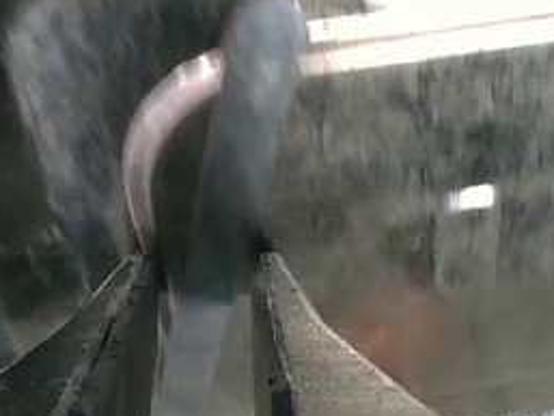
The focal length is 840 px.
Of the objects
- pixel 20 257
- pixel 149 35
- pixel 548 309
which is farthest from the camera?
pixel 548 309

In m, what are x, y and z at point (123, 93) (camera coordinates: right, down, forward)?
(-0.023, -0.017, 0.126)

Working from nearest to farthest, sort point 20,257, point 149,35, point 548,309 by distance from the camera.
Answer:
point 149,35 → point 20,257 → point 548,309

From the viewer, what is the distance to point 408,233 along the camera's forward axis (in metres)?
0.152

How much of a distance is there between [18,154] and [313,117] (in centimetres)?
4.7

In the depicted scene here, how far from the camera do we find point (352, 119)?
134mm

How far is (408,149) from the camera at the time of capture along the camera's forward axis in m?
0.140

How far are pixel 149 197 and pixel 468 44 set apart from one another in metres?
0.057

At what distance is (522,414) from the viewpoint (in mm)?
192

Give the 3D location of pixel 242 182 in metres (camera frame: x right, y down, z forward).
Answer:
(-0.006, -0.005, 0.139)

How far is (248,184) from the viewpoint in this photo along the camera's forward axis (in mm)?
140

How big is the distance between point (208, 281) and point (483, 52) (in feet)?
0.205

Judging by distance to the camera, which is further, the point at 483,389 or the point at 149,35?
the point at 483,389

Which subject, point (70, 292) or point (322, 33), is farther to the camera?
point (70, 292)

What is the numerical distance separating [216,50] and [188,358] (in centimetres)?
6.8

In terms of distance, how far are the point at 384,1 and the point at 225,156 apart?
0.036 meters

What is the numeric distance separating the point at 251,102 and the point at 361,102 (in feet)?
0.057

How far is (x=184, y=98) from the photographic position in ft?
0.419

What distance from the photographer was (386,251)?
15.4 centimetres

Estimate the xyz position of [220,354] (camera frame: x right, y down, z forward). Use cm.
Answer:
(-1.1, 2.8, 16.7)

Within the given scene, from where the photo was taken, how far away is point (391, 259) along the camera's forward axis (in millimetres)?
156

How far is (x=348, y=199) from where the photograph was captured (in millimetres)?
145

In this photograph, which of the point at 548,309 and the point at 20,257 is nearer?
the point at 20,257
